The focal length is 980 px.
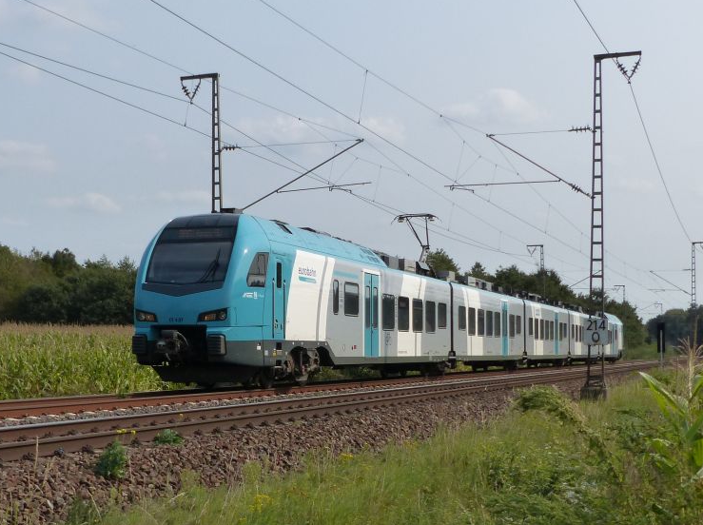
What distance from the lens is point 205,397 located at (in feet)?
55.4

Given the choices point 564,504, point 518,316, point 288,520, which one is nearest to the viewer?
point 564,504

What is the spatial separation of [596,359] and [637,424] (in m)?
45.0

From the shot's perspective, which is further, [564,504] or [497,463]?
[497,463]

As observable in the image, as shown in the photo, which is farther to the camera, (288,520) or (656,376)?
(656,376)

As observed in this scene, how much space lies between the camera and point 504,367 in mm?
43123

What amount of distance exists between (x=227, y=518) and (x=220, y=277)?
10.4 metres

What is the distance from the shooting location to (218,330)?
17.1 m

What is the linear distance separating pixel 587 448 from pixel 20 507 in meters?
4.34

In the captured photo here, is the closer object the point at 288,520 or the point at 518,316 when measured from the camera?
the point at 288,520

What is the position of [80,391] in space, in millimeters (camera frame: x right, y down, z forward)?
(-6221, 2963, 22262)

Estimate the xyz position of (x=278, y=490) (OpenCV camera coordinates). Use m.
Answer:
(-0.63, 1.97, 8.49)

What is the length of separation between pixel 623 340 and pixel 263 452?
59.9m

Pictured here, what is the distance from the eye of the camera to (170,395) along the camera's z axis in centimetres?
1779

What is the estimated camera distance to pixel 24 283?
68588 millimetres

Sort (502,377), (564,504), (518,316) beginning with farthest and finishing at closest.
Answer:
(518,316) → (502,377) → (564,504)

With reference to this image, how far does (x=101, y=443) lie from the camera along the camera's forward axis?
385 inches

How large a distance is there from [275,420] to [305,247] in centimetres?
711

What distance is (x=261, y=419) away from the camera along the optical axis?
13.1 m

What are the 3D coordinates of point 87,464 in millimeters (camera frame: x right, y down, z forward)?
(-2426, 1857, 8910)

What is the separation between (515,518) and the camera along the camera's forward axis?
6.69 m

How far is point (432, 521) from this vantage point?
8.01m

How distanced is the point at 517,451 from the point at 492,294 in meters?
24.6
